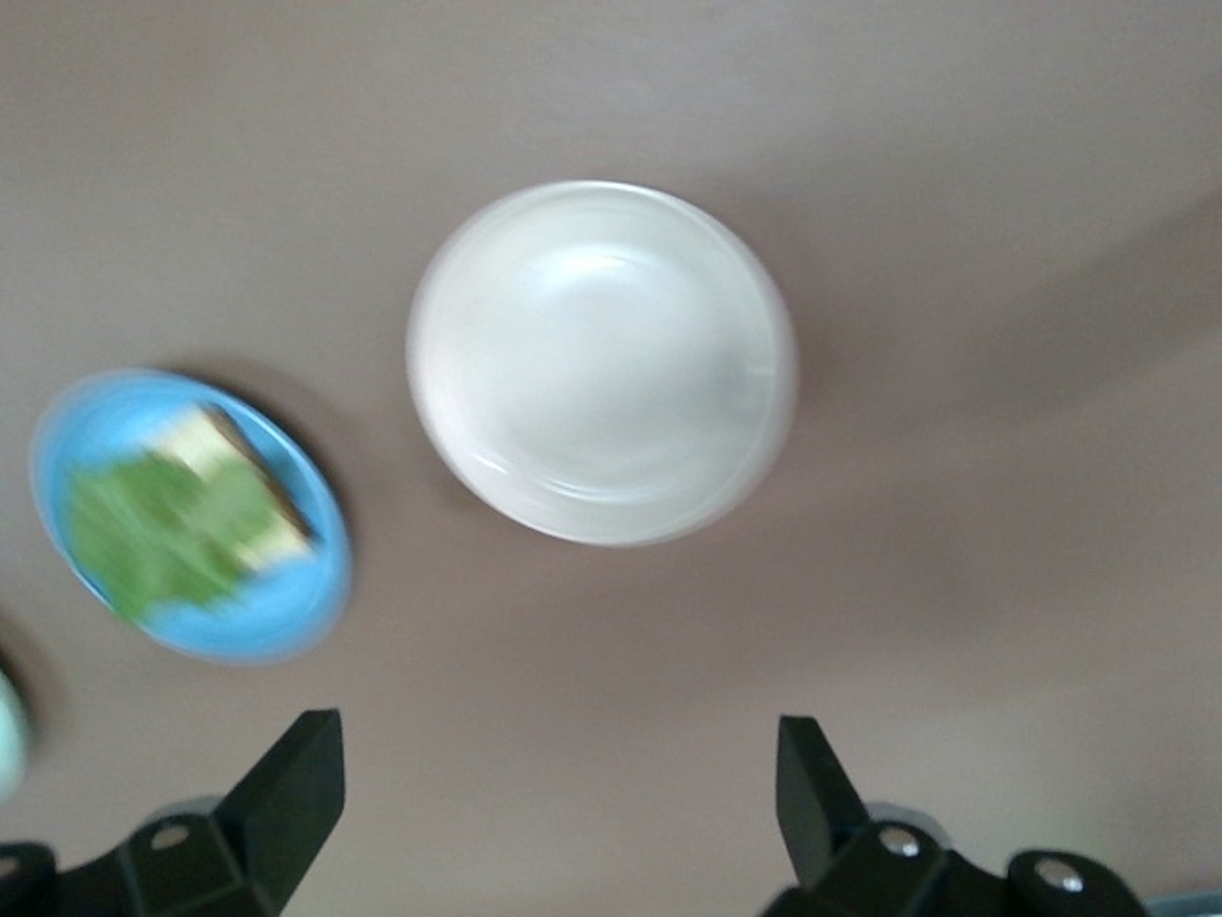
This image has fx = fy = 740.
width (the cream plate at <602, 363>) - 21.3 centimeters
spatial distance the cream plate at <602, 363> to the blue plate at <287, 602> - 27.1 centimeters
